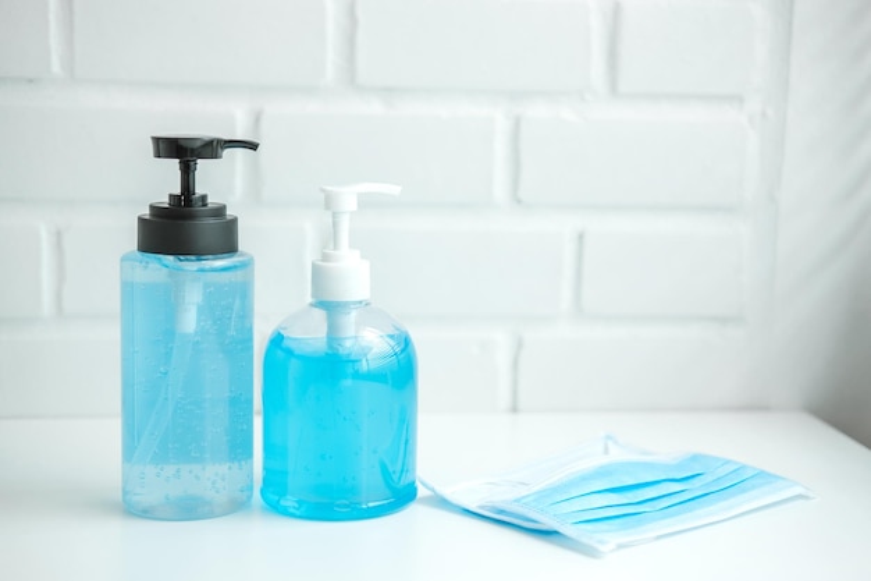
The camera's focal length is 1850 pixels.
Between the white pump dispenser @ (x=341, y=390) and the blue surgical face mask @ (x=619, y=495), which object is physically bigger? blue surgical face mask
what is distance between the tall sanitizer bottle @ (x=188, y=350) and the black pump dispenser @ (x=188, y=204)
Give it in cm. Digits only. 7.4
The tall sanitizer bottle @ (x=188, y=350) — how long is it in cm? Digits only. 19.2
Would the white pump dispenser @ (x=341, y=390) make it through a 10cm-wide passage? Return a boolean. true
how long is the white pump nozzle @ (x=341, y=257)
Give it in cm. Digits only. 5.9
